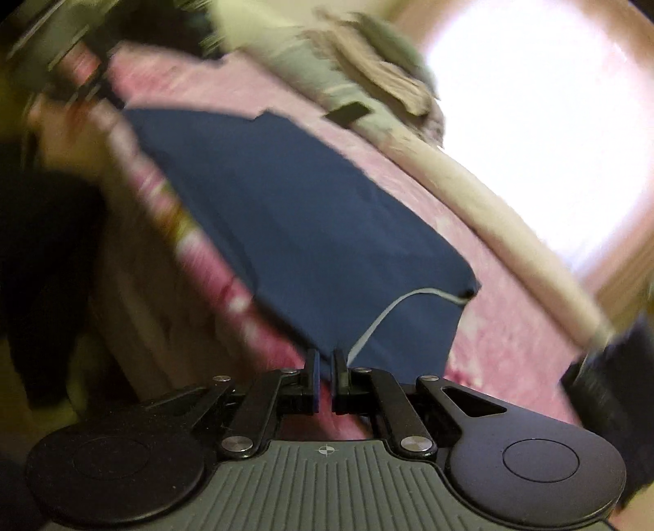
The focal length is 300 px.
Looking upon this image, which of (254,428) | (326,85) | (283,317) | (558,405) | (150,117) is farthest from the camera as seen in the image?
(326,85)

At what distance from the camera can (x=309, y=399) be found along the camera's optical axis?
3.33 inches

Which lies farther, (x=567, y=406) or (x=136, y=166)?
(x=567, y=406)

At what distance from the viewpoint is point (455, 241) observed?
0.571 metres

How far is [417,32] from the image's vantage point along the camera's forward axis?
1.432 metres

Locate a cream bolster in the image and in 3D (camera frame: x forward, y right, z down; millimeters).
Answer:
(469,196), at (717, 394, -225)

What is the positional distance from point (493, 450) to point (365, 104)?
0.977 meters

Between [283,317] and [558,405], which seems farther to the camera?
[558,405]

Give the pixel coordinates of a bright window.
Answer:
(539, 122)

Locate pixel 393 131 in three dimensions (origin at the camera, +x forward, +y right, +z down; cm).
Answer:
(77.7, 20.5, -42.8)

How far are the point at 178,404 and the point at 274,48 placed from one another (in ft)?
3.969

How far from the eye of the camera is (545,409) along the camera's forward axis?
0.974 feet

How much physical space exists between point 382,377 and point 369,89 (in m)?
1.065

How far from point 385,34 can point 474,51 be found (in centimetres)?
99.0

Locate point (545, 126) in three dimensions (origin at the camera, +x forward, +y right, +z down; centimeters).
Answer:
(124.1, 132.0, -91.2)

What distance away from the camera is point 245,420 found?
6.4 cm

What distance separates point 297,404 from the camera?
85 millimetres

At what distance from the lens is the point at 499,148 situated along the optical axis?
1452mm

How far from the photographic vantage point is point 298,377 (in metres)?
0.095

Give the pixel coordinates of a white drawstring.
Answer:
(368,333)
